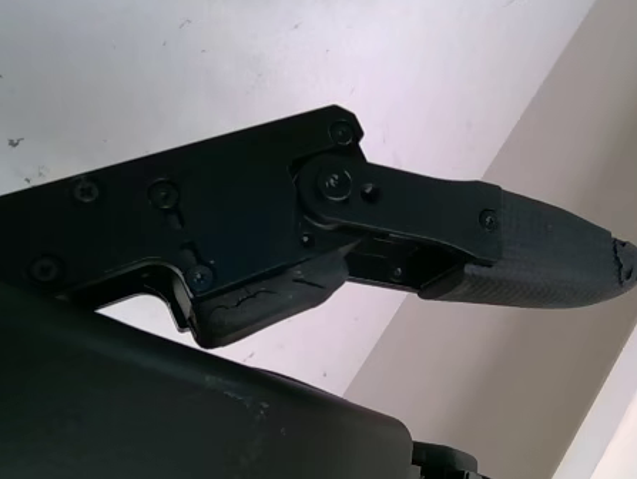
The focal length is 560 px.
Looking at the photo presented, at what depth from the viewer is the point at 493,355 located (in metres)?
0.83

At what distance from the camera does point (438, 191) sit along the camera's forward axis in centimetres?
8.8

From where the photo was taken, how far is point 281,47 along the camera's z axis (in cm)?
34.6

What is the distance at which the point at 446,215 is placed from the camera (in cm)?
8.7

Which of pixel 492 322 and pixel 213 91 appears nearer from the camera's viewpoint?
pixel 213 91

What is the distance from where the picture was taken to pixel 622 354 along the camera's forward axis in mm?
826

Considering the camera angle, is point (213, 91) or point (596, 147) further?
point (596, 147)

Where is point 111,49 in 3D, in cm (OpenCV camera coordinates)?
(-9.0, -8.3, 26.1)

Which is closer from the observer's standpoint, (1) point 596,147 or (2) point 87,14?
(2) point 87,14

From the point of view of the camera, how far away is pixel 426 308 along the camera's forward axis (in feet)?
2.59

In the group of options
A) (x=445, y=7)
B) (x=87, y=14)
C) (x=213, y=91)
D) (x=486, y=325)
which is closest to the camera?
(x=87, y=14)

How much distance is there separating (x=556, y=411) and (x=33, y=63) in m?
0.89

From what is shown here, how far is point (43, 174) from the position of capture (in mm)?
261

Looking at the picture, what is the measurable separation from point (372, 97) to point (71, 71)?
0.847 feet

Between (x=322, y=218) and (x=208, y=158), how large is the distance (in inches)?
0.70

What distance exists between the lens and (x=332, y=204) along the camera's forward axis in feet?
0.27

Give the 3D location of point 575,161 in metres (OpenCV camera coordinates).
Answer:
(0.440, -0.134, 0.934)

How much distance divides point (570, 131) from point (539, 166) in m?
0.09

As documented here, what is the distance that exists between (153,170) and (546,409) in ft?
3.06

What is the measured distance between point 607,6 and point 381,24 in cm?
65.9

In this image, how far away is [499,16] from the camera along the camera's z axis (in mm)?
592

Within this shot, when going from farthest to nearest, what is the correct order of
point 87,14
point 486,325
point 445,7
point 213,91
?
point 486,325 > point 445,7 > point 213,91 > point 87,14

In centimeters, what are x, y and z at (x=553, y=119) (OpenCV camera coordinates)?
(37.8, -19.4, 88.4)
